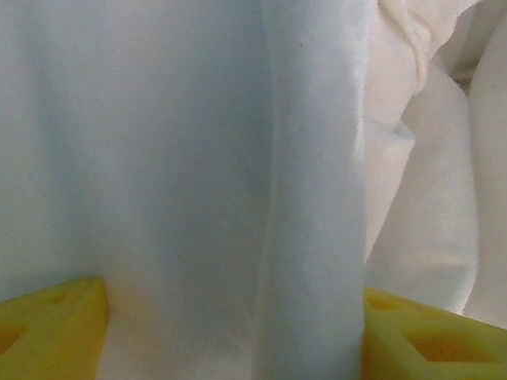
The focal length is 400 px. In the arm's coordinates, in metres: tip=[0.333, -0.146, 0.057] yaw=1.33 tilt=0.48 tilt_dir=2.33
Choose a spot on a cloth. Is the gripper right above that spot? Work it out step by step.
Cloth: at (211, 115)
Going straight down, the gripper lands at: (215, 302)
Gap right in the image ≈ -0.002 m
Gap up in the image ≈ 0.043 m
Image right, in the arm's axes = (cos(yaw), sin(yaw)) = (cos(1.33), sin(1.33)) = (0.238, 0.971)
Image up, in the arm's axes = (-sin(yaw), cos(yaw)) = (-0.971, 0.238)
Move = gap right · image right + gap up · image up = -0.002 · (0.238, 0.971) + 0.043 · (-0.971, 0.238) = (-0.042, 0.008) m
Target = tip + move = (0.333, -0.146) + (-0.042, 0.008) = (0.291, -0.138) m
Length of the move = √((-0.042)² + 0.008²) = 0.043 m
Lined up (within 0.02 m)? 0.043 ≥ 0.02, so no
